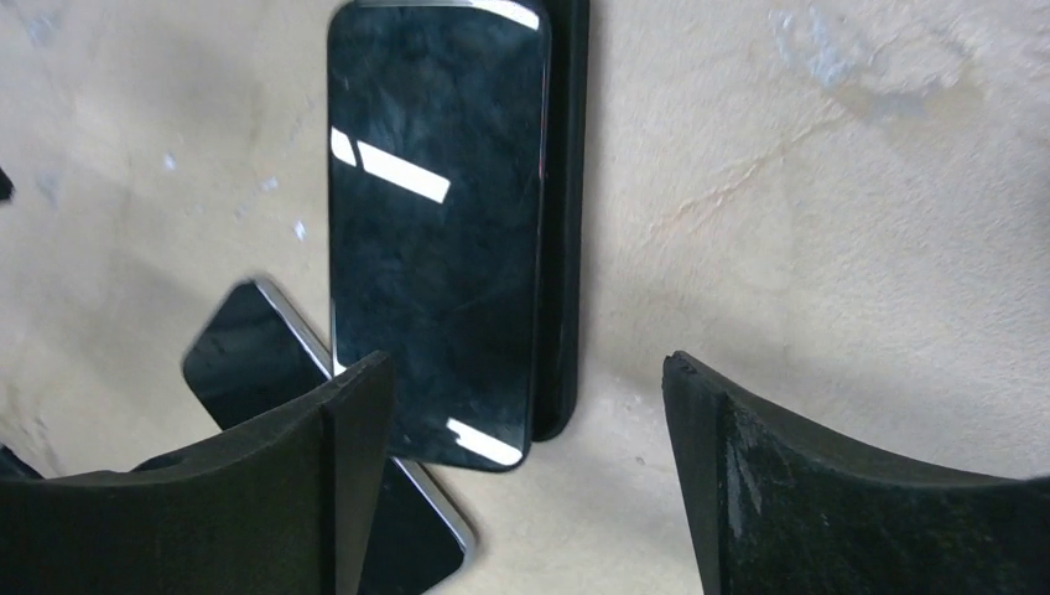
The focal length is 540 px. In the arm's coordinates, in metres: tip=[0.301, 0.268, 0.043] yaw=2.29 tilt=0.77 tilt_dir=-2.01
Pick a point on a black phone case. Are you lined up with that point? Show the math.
Black phone case: pixel (565, 223)
Going straight down, the gripper lands at: (555, 341)
Error right in the image ≈ 0.003 m
Error up in the image ≈ 0.036 m
Image right, in the arm's axes = (cos(yaw), sin(yaw)) = (cos(2.29), sin(2.29)) = (-0.659, 0.752)
Image up, in the arm's axes = (-sin(yaw), cos(yaw)) = (-0.752, -0.659)
Move = error right × image right + error up × image up = 0.003 × (-0.659, 0.752) + 0.036 × (-0.752, -0.659) = (-0.029, -0.021) m
Target = tip + move = (0.301, 0.268) + (-0.029, -0.021) = (0.272, 0.247) m
Distance to move = √((-0.029)² + (-0.021)²) = 0.036 m
Lined up (within 0.02 m)? 0.036 ≥ 0.02, so no
